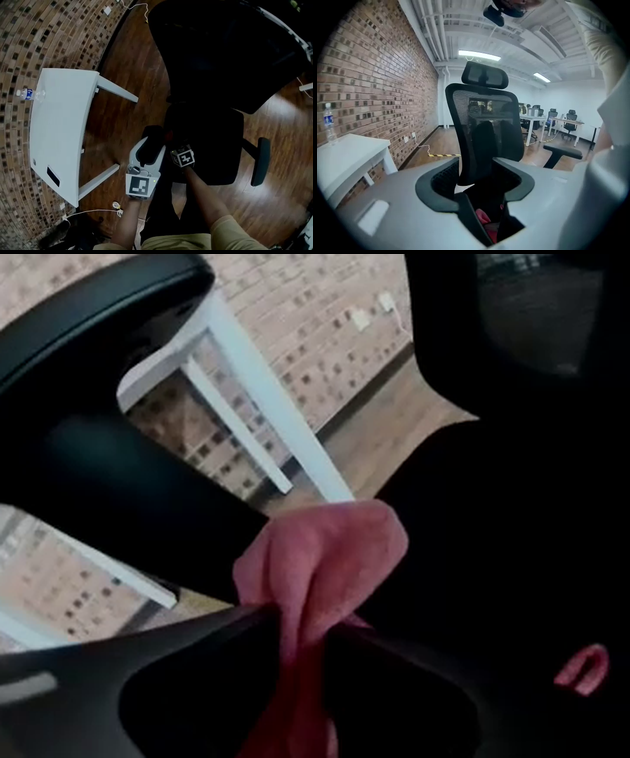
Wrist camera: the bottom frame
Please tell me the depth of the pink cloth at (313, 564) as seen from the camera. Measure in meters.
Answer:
0.111
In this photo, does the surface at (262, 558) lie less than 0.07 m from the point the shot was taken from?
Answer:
No.
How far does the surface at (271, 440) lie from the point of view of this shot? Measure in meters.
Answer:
1.104
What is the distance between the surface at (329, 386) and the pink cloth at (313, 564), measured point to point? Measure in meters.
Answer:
1.206
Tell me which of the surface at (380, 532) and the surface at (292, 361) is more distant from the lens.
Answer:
surface at (292, 361)
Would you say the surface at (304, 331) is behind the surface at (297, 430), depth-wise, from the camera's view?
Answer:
Yes.
